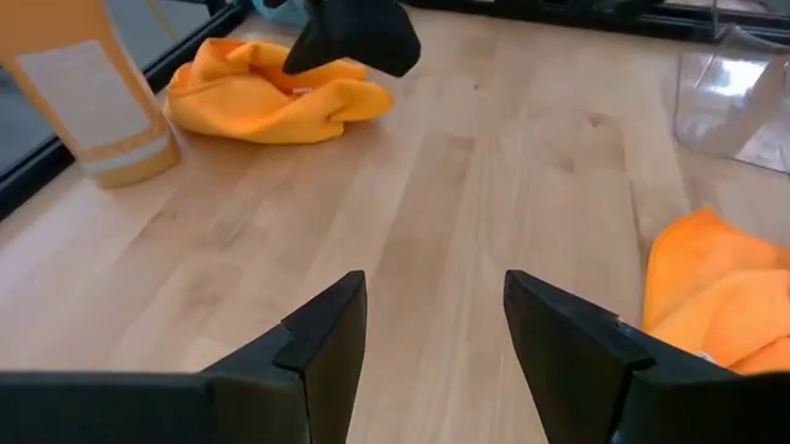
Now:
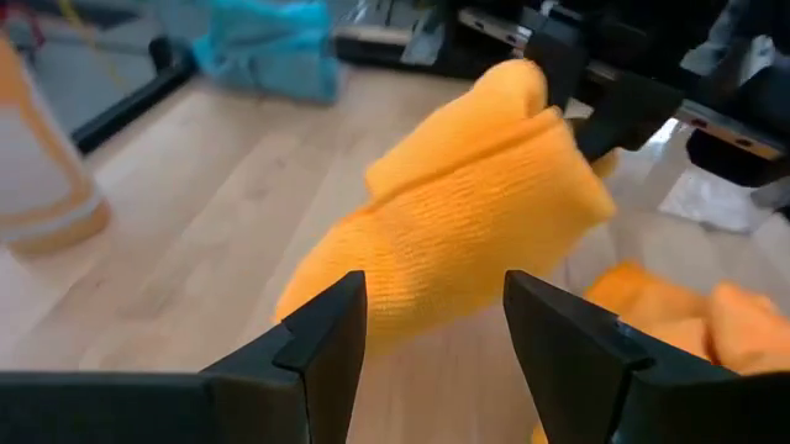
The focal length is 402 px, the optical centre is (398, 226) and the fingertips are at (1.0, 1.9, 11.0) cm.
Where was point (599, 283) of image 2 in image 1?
[669, 232]
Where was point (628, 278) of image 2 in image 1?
[702, 228]
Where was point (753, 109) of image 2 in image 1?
out of view
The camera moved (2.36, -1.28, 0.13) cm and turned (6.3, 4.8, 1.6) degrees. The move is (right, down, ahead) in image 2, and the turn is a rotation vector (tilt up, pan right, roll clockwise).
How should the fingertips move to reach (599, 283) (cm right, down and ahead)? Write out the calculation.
In image 1: (669, 232)
Lens distortion: small, but there's too little parallax to triangulate reliably
Depth by eye ≈ 31.2 cm
Right of the camera ≈ 15.8 cm
Down from the camera ≈ 4.4 cm
From the fingertips = (right, down, depth) - fingertips = (15.8, 4.4, 31.2) - (1.0, 1.9, 11.0) = (14.8, 2.5, 20.2) cm
Between the fingers? no
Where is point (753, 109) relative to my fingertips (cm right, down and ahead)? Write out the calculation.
In image 1: out of view, so can't triangulate
Depth by eye ≈ 16.3 cm
Right of the camera ≈ 14.6 cm
Down from the camera ≈ -4.8 cm
From the fingertips = (right, down, depth) - fingertips = (14.6, -4.8, 16.3) - (1.0, 1.9, 11.0) = (13.6, -6.7, 5.3) cm
Between the fingers? no
